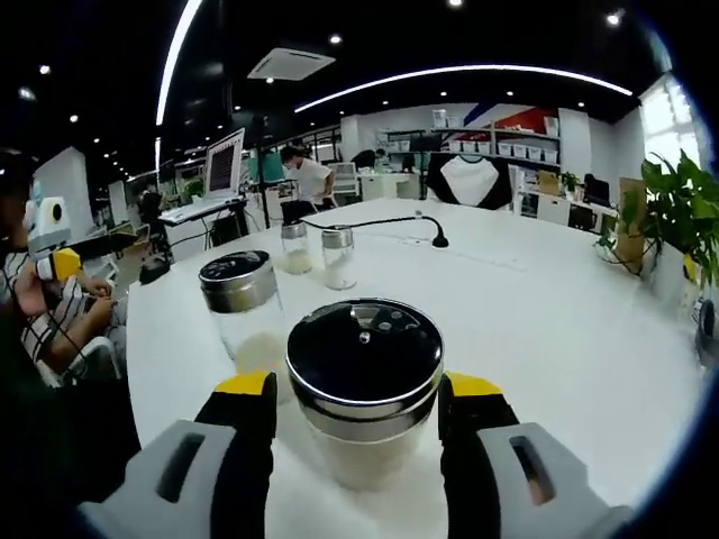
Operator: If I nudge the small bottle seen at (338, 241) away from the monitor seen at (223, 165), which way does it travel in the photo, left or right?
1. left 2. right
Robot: 2. right
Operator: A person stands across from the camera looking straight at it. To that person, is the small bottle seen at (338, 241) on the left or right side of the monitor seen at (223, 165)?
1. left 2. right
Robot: 1. left
